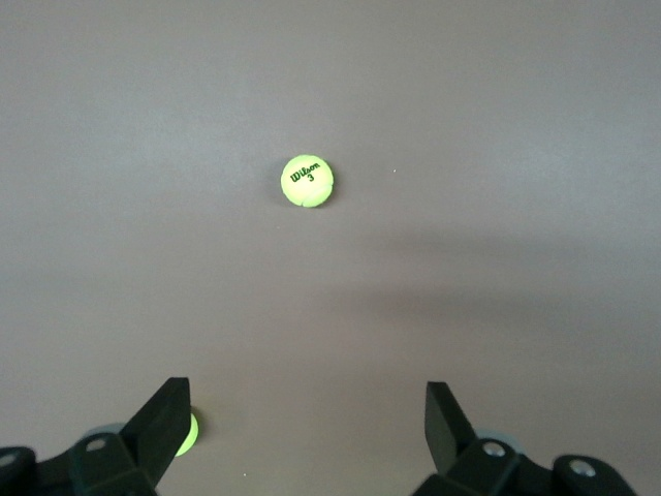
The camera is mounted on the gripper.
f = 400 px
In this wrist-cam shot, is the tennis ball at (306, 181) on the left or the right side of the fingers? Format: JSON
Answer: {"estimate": "left"}
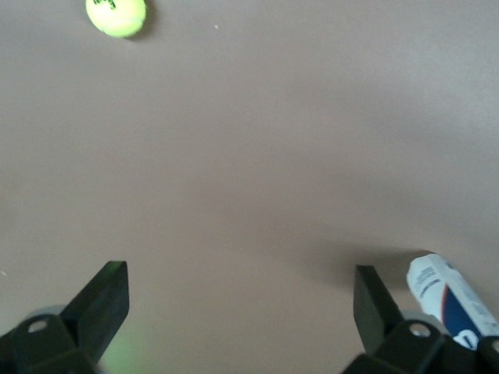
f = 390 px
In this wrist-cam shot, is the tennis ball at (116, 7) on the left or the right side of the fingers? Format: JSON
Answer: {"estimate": "left"}
